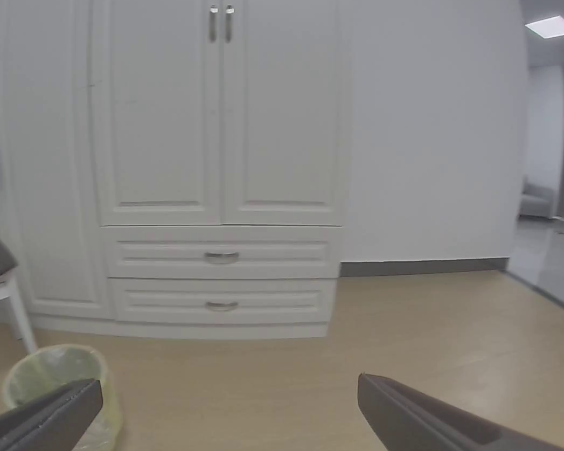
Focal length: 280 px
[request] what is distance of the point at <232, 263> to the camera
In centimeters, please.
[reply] Approximately 88.5 centimeters.
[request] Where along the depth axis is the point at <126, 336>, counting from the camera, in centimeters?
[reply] The depth is 89.9 centimeters.
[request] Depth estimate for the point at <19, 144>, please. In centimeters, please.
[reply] Roughly 63.8 centimeters.
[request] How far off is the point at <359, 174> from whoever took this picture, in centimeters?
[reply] Roughly 147.6 centimeters from the viewpoint.
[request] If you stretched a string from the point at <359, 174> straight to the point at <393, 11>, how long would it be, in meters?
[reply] Looks like 0.917 meters.
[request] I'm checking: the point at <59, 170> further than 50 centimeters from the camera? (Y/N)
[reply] Y
